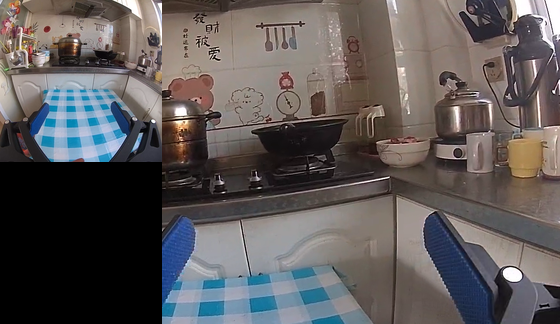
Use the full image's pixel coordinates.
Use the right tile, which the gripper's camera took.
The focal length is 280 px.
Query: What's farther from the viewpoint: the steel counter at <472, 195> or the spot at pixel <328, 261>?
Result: The spot at pixel <328, 261>
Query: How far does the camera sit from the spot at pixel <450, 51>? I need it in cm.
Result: 102.5 cm
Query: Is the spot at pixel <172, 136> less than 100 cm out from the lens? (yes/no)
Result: Yes
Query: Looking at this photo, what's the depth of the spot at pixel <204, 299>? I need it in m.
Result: 0.515 m
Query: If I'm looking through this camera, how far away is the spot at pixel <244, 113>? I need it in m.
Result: 1.080 m
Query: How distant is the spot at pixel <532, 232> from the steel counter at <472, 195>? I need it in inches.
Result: 6.3 in
